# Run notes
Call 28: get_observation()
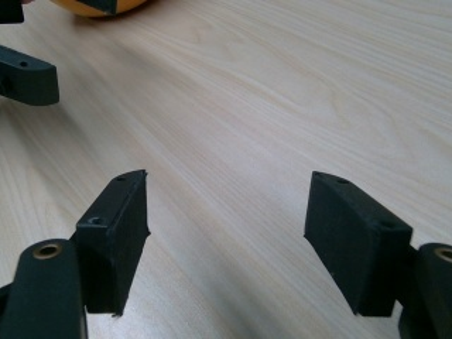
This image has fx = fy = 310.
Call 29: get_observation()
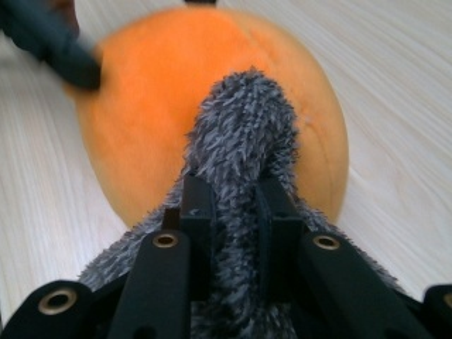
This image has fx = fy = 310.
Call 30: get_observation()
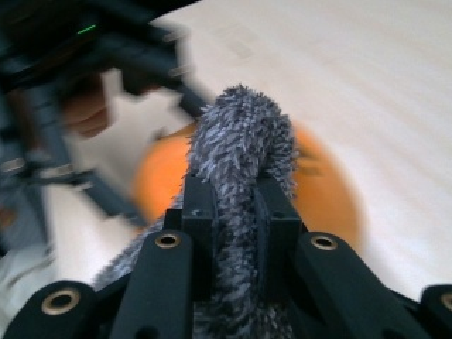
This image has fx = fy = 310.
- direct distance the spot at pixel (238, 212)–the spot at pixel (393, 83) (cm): 30
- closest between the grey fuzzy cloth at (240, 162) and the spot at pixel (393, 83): grey fuzzy cloth at (240, 162)
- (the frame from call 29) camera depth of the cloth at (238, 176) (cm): 9
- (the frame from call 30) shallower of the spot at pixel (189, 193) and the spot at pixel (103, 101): spot at pixel (189, 193)
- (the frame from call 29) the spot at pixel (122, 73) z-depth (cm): 13
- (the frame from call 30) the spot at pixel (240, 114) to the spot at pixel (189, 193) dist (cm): 3
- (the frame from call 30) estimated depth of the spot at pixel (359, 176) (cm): 25
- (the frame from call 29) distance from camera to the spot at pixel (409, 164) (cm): 21
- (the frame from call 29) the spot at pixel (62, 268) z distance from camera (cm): 17
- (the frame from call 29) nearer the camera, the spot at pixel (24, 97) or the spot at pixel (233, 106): spot at pixel (233, 106)
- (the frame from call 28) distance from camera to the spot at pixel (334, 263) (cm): 9
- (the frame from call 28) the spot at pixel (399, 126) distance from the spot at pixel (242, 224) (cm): 11
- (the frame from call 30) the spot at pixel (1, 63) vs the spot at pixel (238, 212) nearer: spot at pixel (238, 212)
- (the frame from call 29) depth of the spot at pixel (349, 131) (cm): 23
